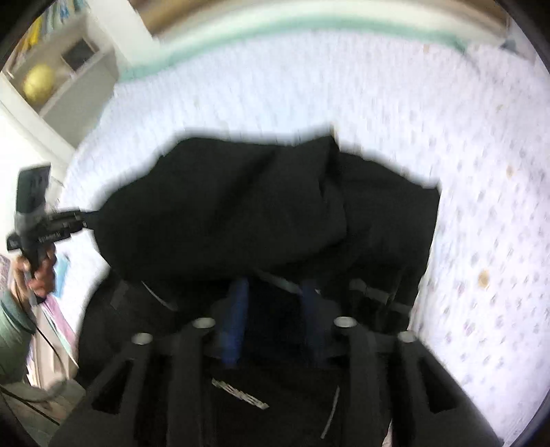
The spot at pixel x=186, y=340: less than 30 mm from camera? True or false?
False
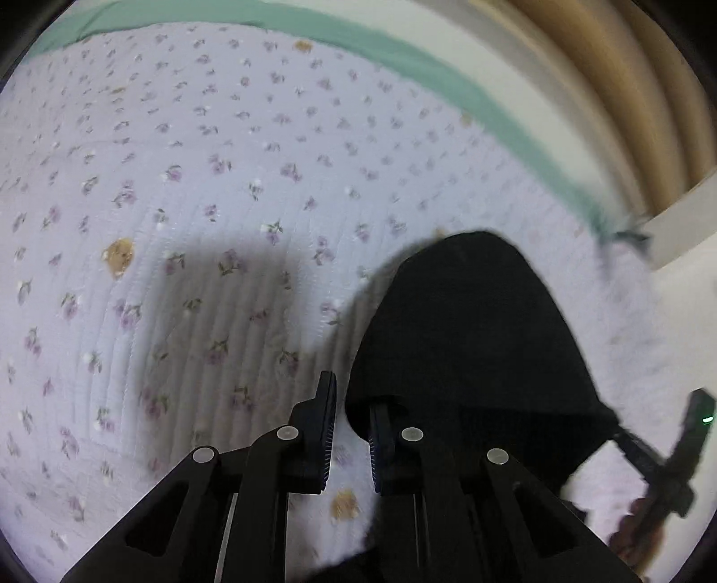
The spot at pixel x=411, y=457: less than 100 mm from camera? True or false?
True
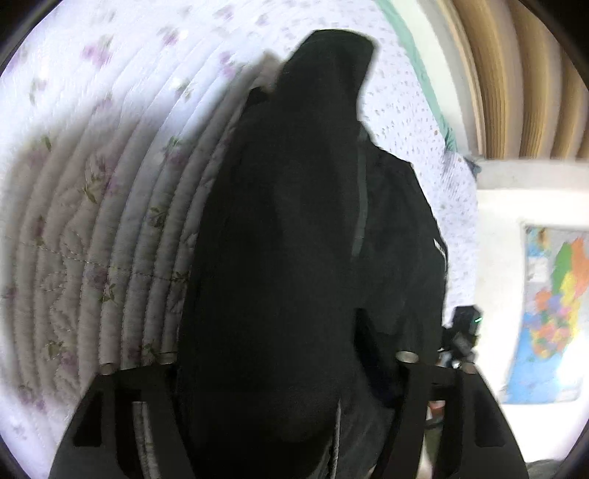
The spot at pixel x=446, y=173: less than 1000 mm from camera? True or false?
True
